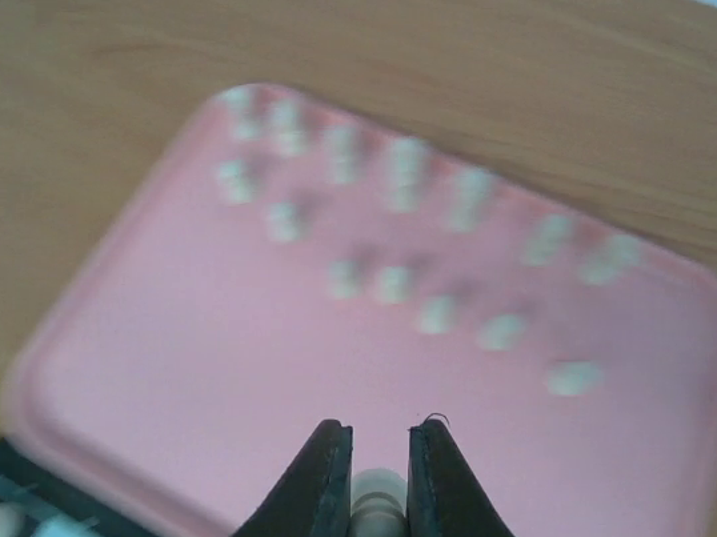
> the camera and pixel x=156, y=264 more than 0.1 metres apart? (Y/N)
Y
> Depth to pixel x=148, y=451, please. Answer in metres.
0.245
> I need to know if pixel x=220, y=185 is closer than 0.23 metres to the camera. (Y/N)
N
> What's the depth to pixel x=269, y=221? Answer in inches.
11.2
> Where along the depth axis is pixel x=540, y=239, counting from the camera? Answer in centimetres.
27.4
